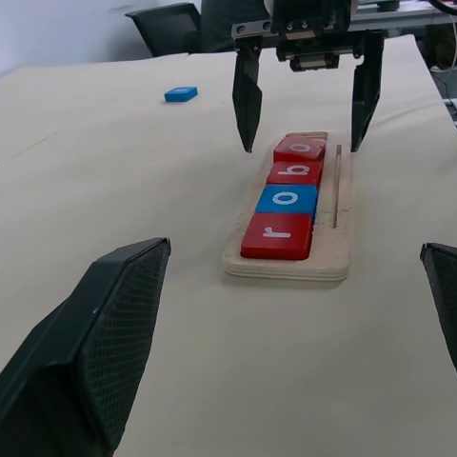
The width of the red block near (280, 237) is 33 millimetres.
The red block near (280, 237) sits 182 millimetres from the camera.
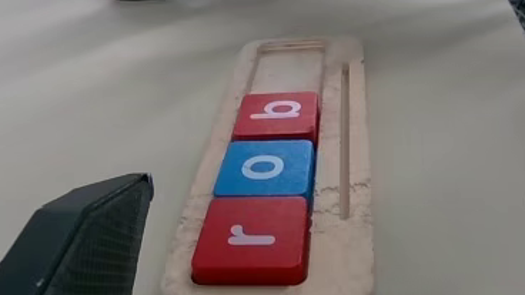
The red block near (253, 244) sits 163 millimetres from the camera.
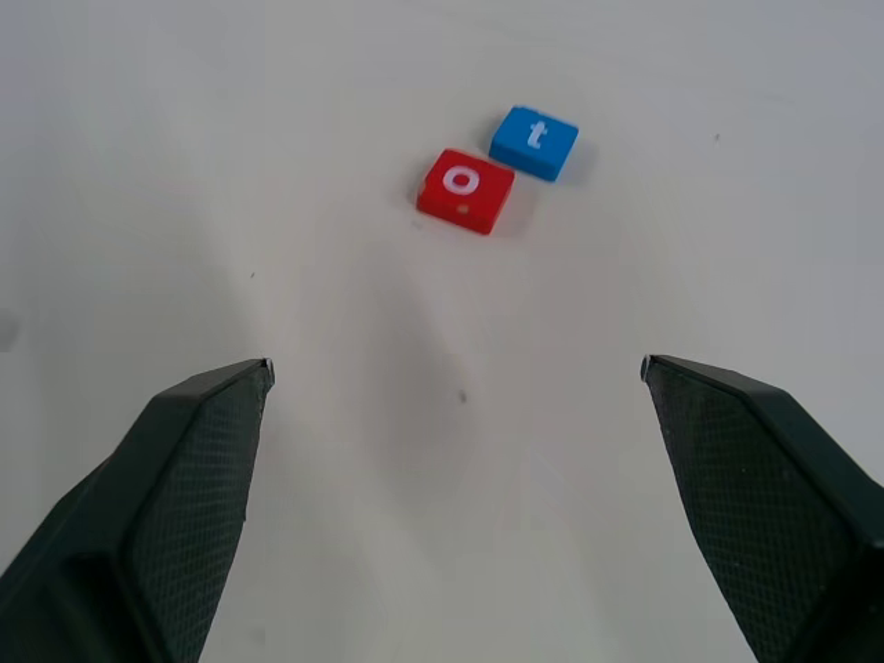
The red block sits 212 millimetres from the camera.
